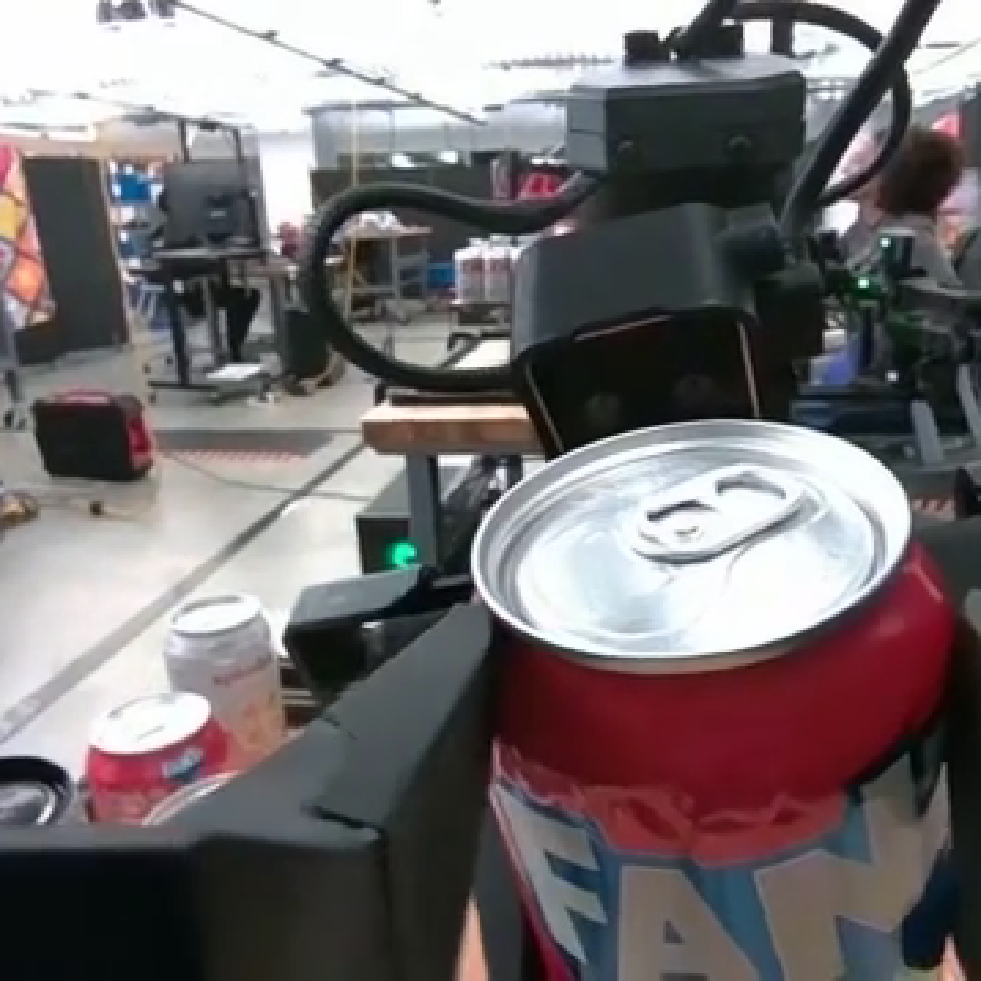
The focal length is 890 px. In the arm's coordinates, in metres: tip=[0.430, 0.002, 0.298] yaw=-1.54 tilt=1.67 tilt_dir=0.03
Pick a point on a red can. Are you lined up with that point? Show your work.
Red can: pixel (157, 738)
Going straight down, the gripper lands at: (654, 649)
Error right in the image ≈ -0.213 m
Error up in the image ≈ 0.278 m (as if seen from straight overhead; perspective puts the point's pixel below the landing spot)
Image right, in the arm's axes = (cos(yaw), sin(yaw)) = (cos(-1.54), sin(-1.54)) = (0.031, -1.000)
Image up, in the arm's axes = (-sin(yaw), cos(yaw)) = (1.000, 0.031)
Move = error right × image right + error up × image up = -0.213 × (0.031, -1.000) + 0.278 × (1.000, 0.031) = (0.271, 0.222) m
New position = tip + move = (0.430, 0.002) + (0.271, 0.222) = (0.701, 0.224) m
Distance to move = √(0.271² + 0.222²) = 0.350 m
Lined up (within 0.02 m)? 0.350 ≥ 0.02, so no
